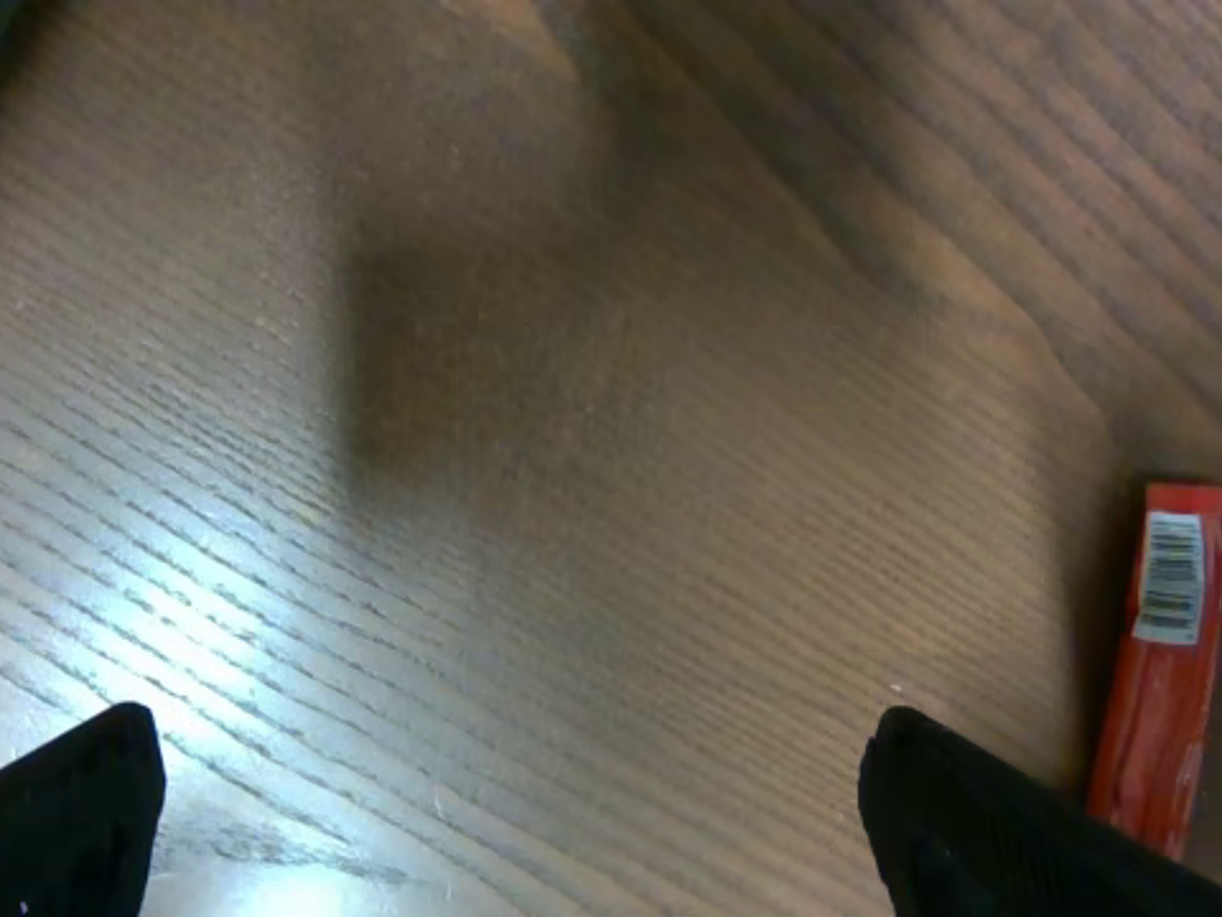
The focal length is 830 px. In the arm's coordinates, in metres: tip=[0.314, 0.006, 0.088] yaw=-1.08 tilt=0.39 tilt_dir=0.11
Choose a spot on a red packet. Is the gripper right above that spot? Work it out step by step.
Red packet: pixel (1146, 767)
Going straight down, the gripper lands at: (436, 560)
Offset right in the picture ≈ 0.185 m
Offset up in the picture ≈ -0.056 m
Picture right, in the arm's axes = (cos(yaw), sin(yaw)) = (cos(-1.08), sin(-1.08)) = (0.471, -0.882)
Picture up, in the arm's axes = (-sin(yaw), cos(yaw)) = (0.882, 0.471)
Move = offset right × picture right + offset up × picture up = 0.185 × (0.471, -0.882) + (-0.056) × (0.882, 0.471) = (0.038, -0.190) m
Goal = tip + move = (0.314, 0.006) + (0.038, -0.190) = (0.352, -0.184) m
Length of the move = √(0.038² + (-0.190)²) = 0.194 m
Lined up (within 0.02 m)? 0.194 ≥ 0.02, so no
